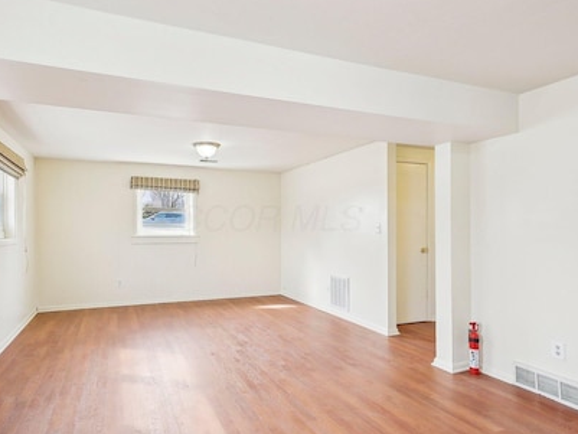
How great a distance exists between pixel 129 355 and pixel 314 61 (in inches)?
124

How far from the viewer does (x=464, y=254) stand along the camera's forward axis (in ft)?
11.4

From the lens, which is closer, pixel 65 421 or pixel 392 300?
pixel 65 421

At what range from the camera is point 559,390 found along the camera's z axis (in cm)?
283

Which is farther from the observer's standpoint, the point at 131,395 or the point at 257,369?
the point at 257,369

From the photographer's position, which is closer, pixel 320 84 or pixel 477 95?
pixel 320 84

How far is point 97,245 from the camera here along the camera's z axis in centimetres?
580

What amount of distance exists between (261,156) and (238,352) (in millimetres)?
2729

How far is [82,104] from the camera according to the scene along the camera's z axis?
228 centimetres

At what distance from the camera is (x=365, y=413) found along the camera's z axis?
2.64 meters

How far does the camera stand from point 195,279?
6.42 meters

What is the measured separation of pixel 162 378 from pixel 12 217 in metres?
2.60

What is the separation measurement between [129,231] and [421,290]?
438 centimetres

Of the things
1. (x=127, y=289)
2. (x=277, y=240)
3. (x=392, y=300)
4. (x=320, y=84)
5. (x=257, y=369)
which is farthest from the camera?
(x=277, y=240)

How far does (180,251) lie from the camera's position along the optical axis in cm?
633

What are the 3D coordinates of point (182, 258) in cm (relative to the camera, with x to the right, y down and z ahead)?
(-177, 69, 633)

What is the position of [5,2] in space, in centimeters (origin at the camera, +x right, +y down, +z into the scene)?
(-125, -94, 165)

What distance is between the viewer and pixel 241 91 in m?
2.13

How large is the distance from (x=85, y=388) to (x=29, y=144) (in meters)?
3.15

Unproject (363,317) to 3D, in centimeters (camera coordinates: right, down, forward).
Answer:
(92, 126, 493)

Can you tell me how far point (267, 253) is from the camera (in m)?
6.99

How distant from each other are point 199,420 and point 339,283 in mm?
3201

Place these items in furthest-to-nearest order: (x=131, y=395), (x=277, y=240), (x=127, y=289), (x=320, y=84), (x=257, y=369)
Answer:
(x=277, y=240)
(x=127, y=289)
(x=257, y=369)
(x=131, y=395)
(x=320, y=84)
